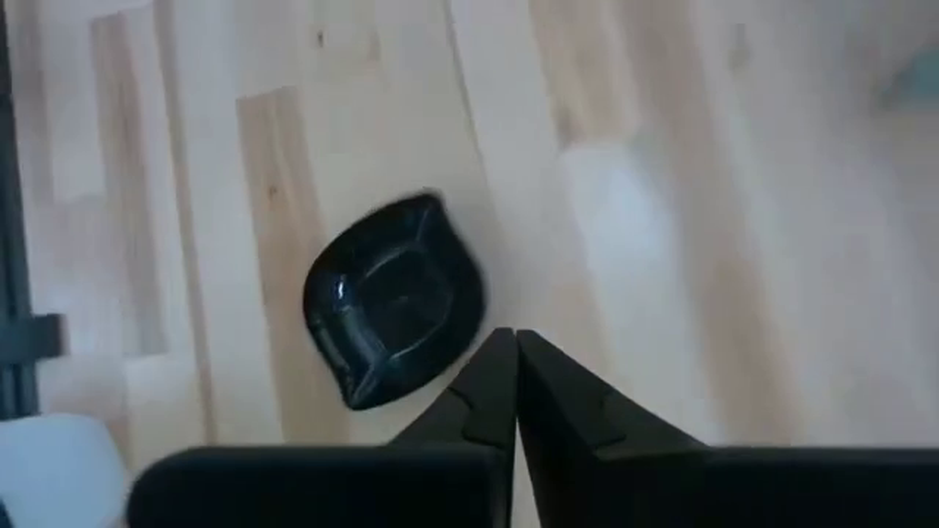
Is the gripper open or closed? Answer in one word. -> Closed
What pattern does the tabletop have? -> Wood-grain strips in light and darker tones
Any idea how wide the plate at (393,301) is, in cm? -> 8.9cm
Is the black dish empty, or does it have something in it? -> Empty
